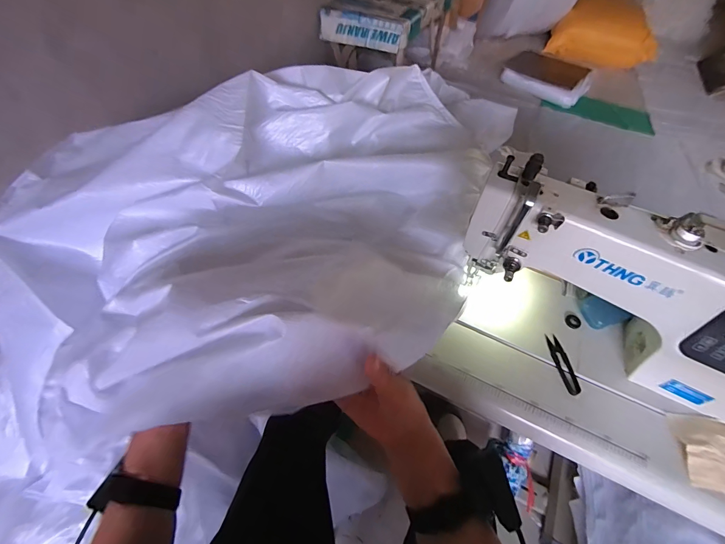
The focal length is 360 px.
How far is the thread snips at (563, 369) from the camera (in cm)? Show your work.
Edges: (548, 336), (575, 396)
Real span: about 10.4 cm
Span in pixels = sqrt((575 - 548)^2 + (396 - 336)^2) = 66 px
Distance from the camera = focal length * real span / span in pixels = 360 * 10.4 / 66 = 56.7 cm
